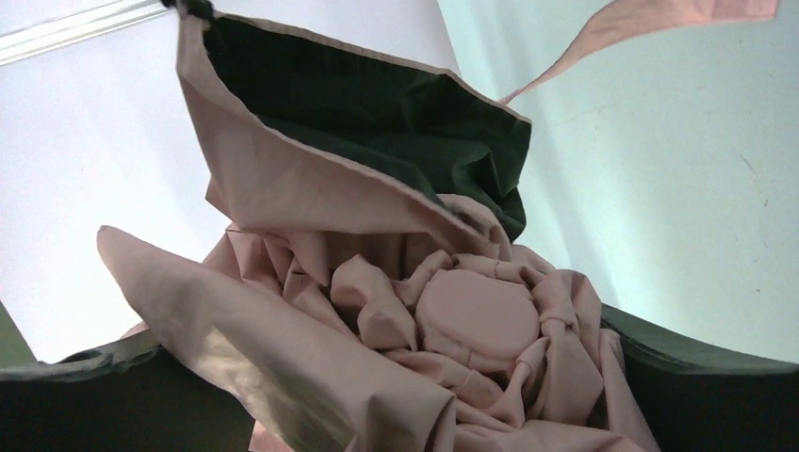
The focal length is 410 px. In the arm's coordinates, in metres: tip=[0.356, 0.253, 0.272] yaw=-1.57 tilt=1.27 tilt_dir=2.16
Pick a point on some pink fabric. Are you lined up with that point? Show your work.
Pink fabric: at (395, 334)
Spot straight below the gripper: right of the picture
Gap right in the picture ≈ 0.012 m, ignoring height (the point only appears left of the landing spot because of the viewpoint)
Gap up in the picture ≈ 0.066 m
Picture right, in the arm's axes = (cos(yaw), sin(yaw)) = (cos(-1.57), sin(-1.57)) = (0.001, -1.000)
Picture up, in the arm's axes = (-sin(yaw), cos(yaw)) = (1.000, 0.001)
Move = gap right * picture right + gap up * picture up = 0.012 * (0.001, -1.000) + 0.066 * (1.000, 0.001) = (0.066, -0.012) m
Goal = tip + move = (0.356, 0.253) + (0.066, -0.012) = (0.422, 0.241) m
Distance to move = sqrt(0.066^2 + (-0.012)^2) = 0.067 m
Lined up (within 0.02 m)? 0.067 >= 0.02, so no
